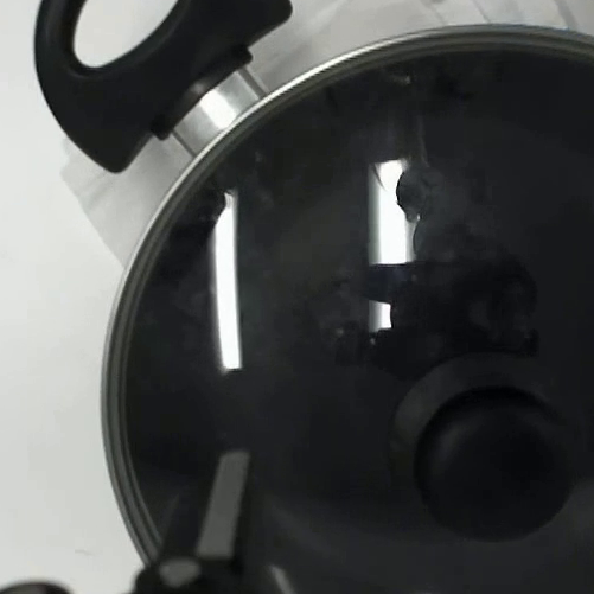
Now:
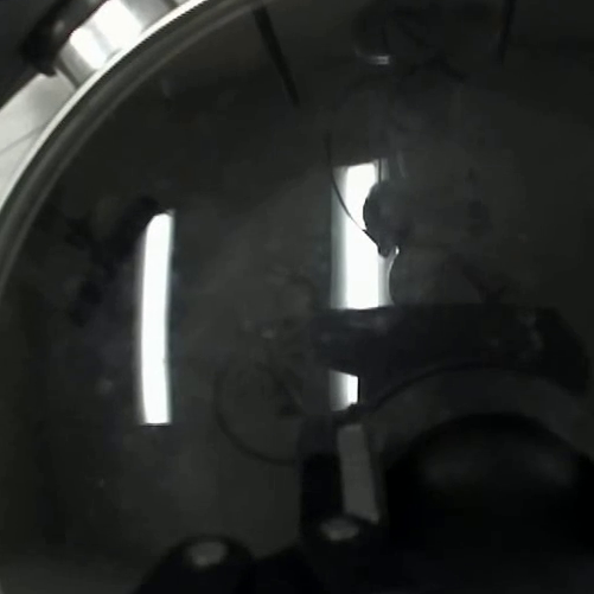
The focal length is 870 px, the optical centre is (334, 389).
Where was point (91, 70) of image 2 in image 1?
[199, 140]
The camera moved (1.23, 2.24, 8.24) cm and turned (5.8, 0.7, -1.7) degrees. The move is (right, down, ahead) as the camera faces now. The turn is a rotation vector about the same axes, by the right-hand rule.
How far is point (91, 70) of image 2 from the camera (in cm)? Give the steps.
In image 1: (199, 140)
Lens distortion: small
Corrected for the turn = (199, 140) rotated by (-5.8, -0.7, 1.7) degrees = (197, 229)
Parallax in y = 229 - 70 = 159 px
Pixels from centre = 229 - 389 = -160 px
Depth = (focal length × move down - pixels from centre × move ahead) / parallax = (870 × 2.24 - (-160) × 8.24) / 159 = (1948.8 - (-1318.4)) / 159 = 3267.2 / 159 = 20.5 cm
